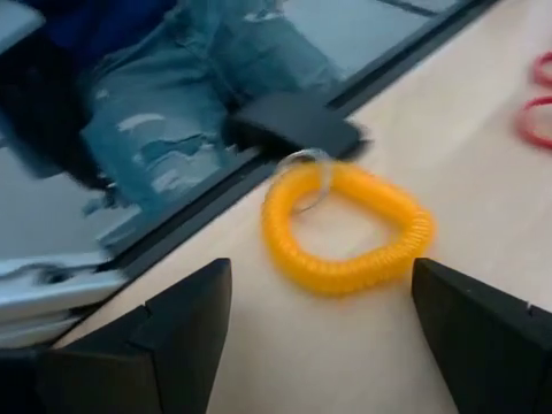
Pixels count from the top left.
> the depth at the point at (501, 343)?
6.7 cm, roughly.
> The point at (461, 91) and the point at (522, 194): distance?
I get 6.4 cm.
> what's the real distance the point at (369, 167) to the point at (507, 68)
9.6 cm
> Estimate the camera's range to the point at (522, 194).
It's roughly 13.0 cm from the lens.
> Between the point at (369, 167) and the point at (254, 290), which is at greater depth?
the point at (369, 167)
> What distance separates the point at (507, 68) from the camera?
Depth: 17.7 cm.
